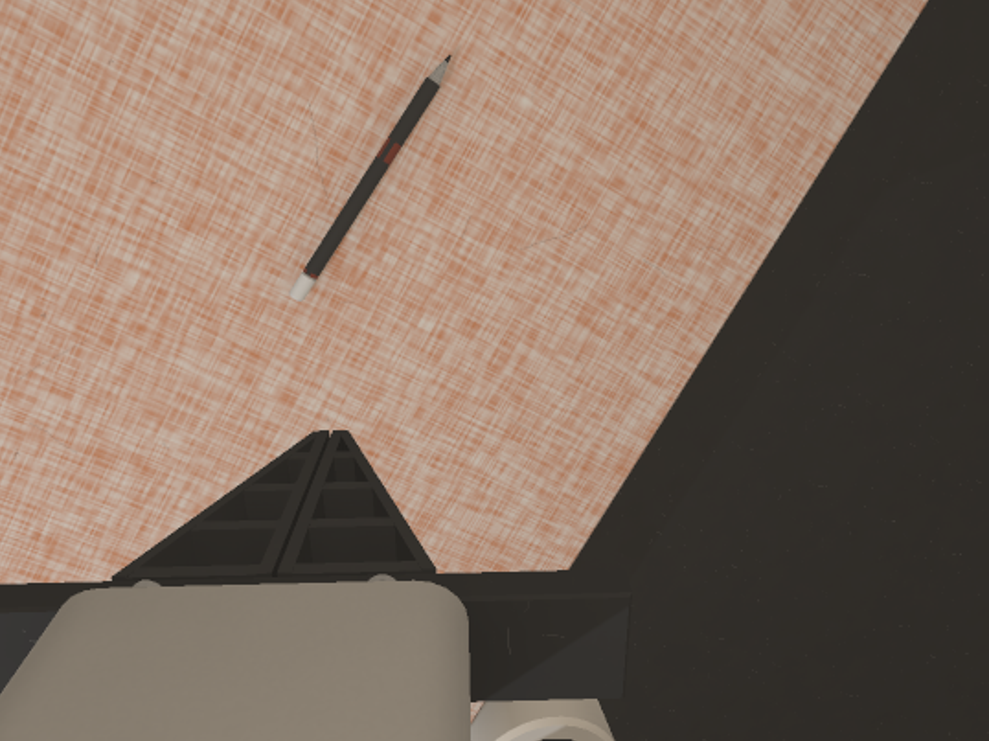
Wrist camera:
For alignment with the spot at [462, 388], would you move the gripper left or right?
I'd say right.

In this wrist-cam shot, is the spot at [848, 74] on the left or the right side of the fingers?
Right for the spot at [848, 74].

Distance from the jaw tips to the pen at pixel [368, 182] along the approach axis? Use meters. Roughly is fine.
That'd be 0.18 m.

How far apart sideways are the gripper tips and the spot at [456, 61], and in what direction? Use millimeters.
28 mm to the right, more or less.

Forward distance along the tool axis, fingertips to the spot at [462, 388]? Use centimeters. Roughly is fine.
Estimated 19 cm.

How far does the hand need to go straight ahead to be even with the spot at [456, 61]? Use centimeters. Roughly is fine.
Estimated 20 cm.

